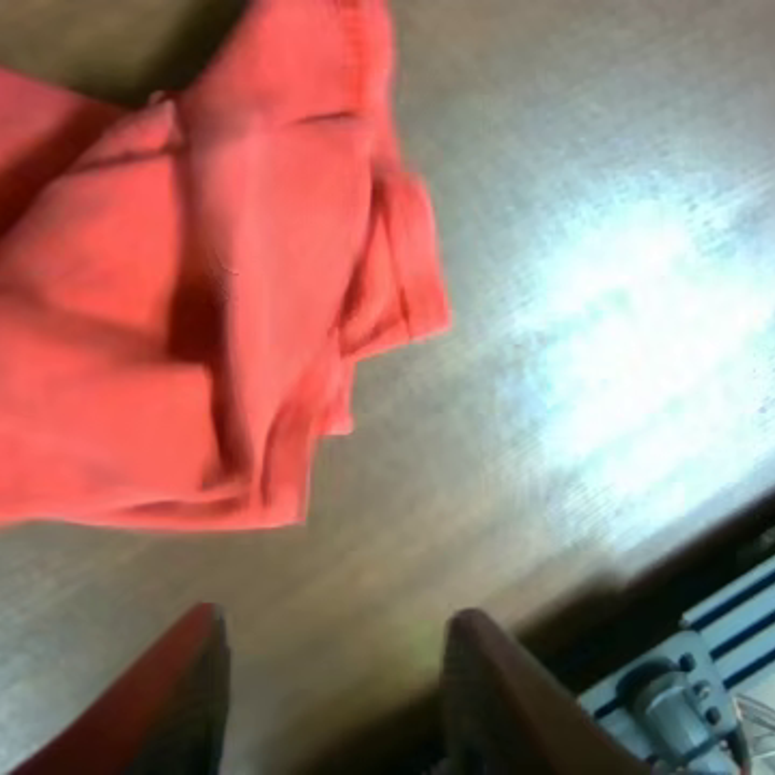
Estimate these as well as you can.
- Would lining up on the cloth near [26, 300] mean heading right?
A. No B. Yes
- A.
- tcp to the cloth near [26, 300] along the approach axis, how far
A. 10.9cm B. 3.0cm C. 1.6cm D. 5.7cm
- A.
